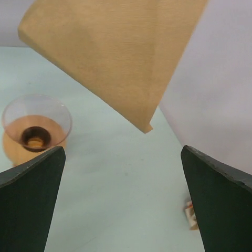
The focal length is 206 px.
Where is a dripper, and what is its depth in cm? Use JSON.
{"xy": [36, 130], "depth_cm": 43.1}
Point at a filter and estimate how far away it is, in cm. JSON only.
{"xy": [111, 57], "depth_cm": 14.0}
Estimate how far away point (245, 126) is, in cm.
58.4
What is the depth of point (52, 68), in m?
0.73
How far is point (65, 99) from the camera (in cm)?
67.8
